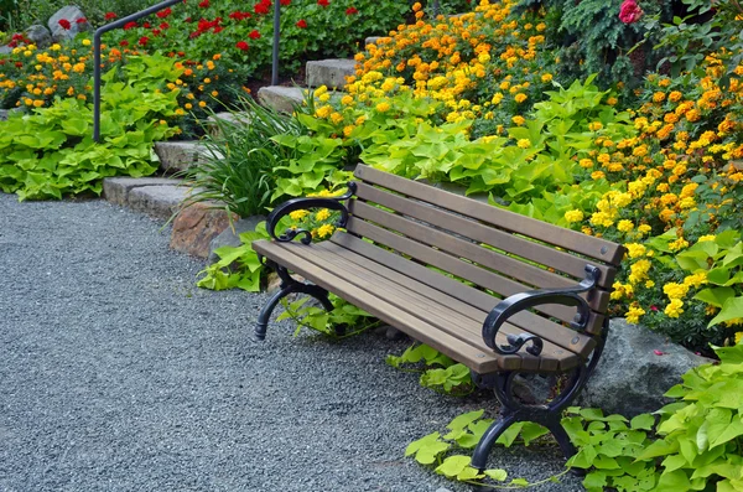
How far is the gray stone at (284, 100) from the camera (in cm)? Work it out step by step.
Edges: (256, 95), (304, 98)
Physical size ≈ 37.4 cm
Size in the image = √((304 - 256)² + (98 - 95)²) = 48 px
Focal length ≈ 940 px
Distance = focal length · physical size / size in the image = 940 · 37.4 / 48 = 732.4 cm
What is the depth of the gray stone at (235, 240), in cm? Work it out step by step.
Edges: (208, 260), (262, 215)
Physical size ≈ 43.0 cm
Size in the image = √((262 - 208)² + (260 - 215)²) = 70 px
Distance = focal length · physical size / size in the image = 940 · 43.0 / 70 = 577.4 cm
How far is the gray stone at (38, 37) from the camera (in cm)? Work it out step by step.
Edges: (25, 35), (51, 35)
Physical size ≈ 27.7 cm
Size in the image = 51 - 25 = 26 px
Distance = focal length · physical size / size in the image = 940 · 27.7 / 26 = 1001.5 cm
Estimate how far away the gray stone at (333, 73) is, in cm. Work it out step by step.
Edges: (305, 71), (354, 71)
Physical size ≈ 40.0 cm
Size in the image = 354 - 305 = 49 px
Distance = focal length · physical size / size in the image = 940 · 40.0 / 49 = 767.3 cm
